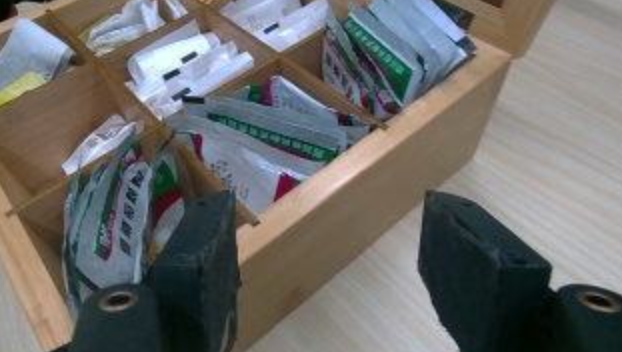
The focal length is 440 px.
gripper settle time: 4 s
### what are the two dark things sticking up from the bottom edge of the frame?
the gripper's fingers

### How far from the camera would you say the spot at pixel <417, 307> is? (Unit: meters)
0.214

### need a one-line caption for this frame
A robot gripper is poised over the edge of a divided box filled with small packets.

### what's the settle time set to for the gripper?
The gripper settle time is 4 s.

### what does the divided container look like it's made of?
It looks like it's made of wood.

### Need to know if the spot at pixel <461, 279> is further from the camera than the box wall at <369, 195>.
Nope.

